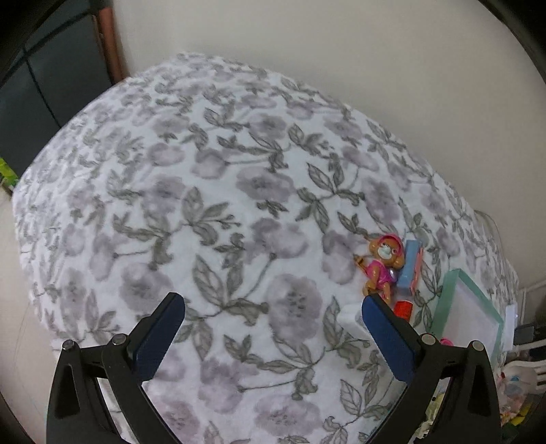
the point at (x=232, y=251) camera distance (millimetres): 226
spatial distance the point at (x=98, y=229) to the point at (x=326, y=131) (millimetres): 384
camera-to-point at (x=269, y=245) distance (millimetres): 234
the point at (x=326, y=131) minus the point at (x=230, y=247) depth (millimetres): 89
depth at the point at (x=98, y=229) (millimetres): 214
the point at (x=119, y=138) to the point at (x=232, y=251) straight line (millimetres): 312
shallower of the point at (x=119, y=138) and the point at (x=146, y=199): point at (x=146, y=199)
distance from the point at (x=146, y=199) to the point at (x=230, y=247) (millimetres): 134
